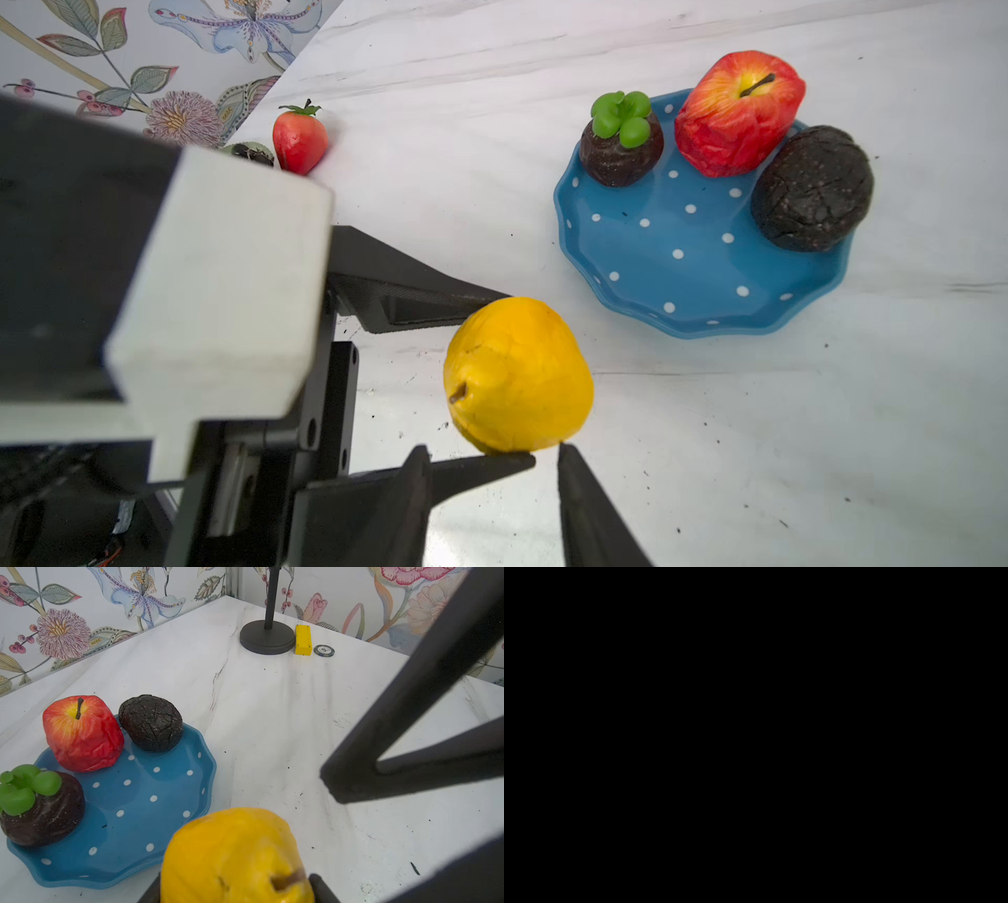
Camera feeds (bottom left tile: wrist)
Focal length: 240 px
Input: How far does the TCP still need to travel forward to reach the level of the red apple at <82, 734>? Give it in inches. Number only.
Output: 5.6
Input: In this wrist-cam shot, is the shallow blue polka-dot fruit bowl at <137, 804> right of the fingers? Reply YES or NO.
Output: NO.
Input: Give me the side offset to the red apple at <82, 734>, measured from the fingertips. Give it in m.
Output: left: 0.146
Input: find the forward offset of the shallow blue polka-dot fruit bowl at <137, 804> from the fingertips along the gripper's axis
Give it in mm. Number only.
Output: 134
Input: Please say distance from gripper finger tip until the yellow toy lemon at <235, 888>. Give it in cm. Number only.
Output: 3.5
